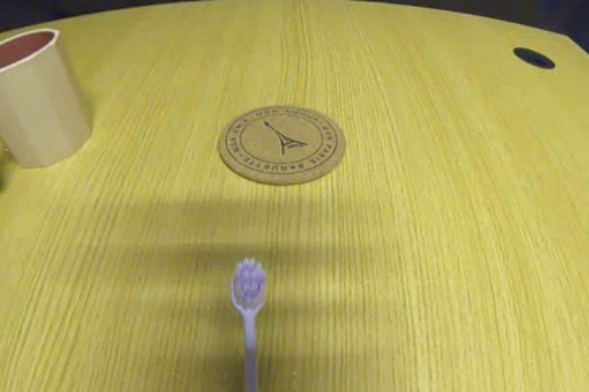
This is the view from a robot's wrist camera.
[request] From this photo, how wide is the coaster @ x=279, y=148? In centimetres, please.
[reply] About 8.9cm.
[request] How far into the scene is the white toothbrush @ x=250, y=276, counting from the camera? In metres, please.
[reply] About 0.184m.
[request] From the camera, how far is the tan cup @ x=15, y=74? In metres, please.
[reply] About 0.239m.
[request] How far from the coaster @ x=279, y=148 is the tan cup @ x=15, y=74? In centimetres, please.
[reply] About 19.3cm.
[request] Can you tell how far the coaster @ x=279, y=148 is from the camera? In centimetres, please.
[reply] About 29.4cm.
